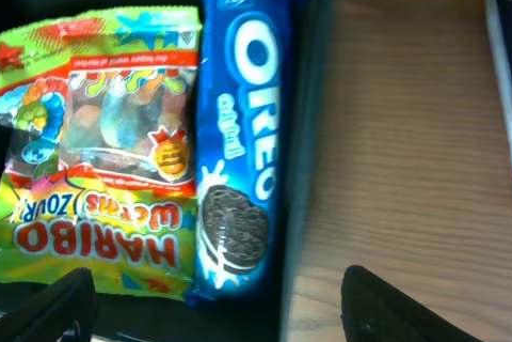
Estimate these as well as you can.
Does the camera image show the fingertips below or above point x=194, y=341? above
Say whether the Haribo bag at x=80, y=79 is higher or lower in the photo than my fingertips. higher
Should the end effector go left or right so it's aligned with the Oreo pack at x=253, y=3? right
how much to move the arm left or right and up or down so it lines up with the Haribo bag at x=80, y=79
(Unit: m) left by 0.074 m, then up by 0.036 m
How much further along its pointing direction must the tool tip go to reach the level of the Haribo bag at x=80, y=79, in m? approx. 0.122 m
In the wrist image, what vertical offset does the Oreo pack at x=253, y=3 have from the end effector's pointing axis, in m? up by 0.074 m
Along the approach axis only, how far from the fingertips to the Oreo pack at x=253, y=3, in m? approx. 0.106 m
